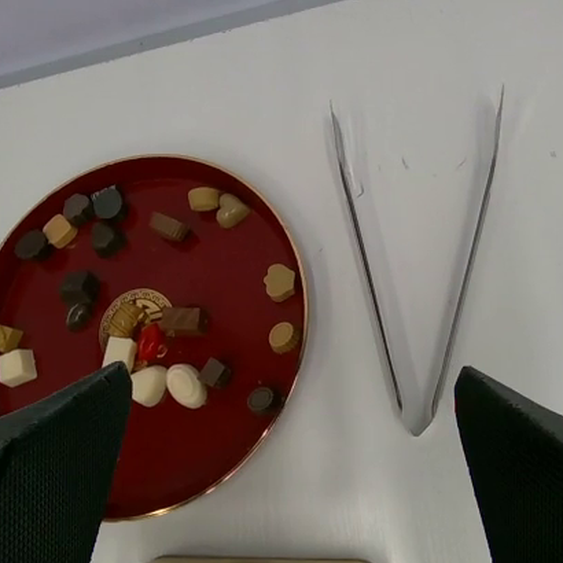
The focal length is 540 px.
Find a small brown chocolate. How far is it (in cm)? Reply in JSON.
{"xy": [168, 227], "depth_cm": 44.4}
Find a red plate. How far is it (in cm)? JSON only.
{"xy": [180, 452], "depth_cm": 41.0}
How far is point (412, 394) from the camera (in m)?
0.39
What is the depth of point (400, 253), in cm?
42.0
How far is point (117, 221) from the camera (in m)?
0.47
